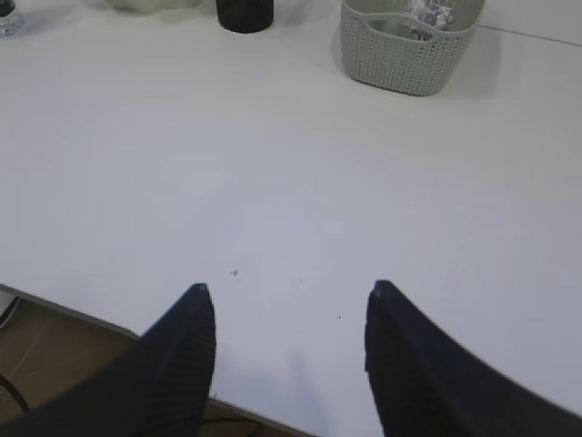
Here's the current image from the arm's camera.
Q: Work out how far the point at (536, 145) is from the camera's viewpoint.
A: 19.4 inches
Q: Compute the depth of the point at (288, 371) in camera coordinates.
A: 13.0 inches
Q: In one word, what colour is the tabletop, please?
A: White
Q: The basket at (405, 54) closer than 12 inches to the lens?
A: no
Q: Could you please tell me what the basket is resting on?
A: The basket is resting on the table.
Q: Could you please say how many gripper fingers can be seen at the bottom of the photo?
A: There are two gripper fingers in view.
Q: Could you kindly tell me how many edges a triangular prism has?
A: Nine edges
